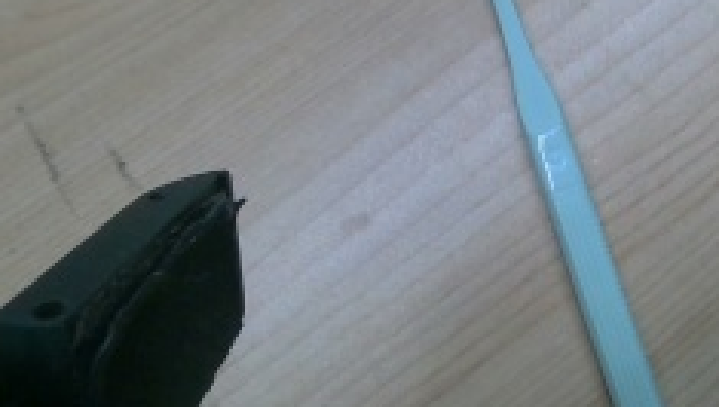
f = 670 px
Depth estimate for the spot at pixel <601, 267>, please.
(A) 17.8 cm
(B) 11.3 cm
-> A
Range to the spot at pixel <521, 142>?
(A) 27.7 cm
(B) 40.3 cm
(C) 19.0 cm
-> C
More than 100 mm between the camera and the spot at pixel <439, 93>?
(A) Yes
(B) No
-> A
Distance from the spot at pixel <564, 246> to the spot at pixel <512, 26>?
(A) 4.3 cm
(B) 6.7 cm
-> B
